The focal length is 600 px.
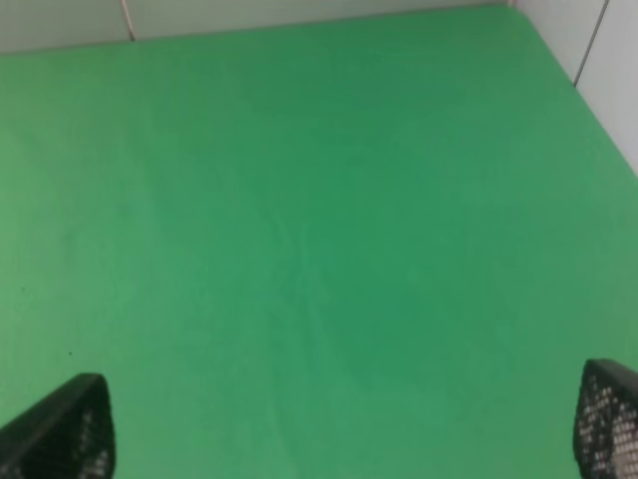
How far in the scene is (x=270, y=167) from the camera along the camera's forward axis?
511 millimetres

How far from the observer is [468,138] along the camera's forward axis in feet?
1.742

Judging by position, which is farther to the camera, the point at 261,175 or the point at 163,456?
the point at 261,175

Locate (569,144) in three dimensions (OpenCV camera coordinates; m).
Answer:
(0.218, -0.085, 0.522)

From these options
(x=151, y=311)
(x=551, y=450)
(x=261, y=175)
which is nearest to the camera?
(x=551, y=450)

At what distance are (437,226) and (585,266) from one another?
4.27 inches

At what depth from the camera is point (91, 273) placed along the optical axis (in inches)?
17.24

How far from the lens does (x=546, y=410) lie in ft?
1.194

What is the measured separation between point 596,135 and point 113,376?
1.438 feet

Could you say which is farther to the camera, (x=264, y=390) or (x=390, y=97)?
(x=390, y=97)

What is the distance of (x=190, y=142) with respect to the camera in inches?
21.03

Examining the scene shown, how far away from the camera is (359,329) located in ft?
1.322

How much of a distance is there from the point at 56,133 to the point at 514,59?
44.5 cm

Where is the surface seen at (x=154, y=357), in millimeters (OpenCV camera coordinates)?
(-106, 74, 392)

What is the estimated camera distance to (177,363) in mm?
389

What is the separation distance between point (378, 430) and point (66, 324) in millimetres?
219

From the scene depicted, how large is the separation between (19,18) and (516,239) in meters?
0.525

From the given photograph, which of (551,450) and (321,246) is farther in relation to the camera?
(321,246)

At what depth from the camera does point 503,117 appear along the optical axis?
1.801ft

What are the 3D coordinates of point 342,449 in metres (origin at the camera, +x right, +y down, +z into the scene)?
(0.015, 0.119, 0.350)

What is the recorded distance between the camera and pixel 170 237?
1.510 feet

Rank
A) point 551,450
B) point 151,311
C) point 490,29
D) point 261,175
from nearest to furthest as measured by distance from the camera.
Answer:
point 551,450 < point 151,311 < point 261,175 < point 490,29

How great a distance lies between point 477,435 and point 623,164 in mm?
283
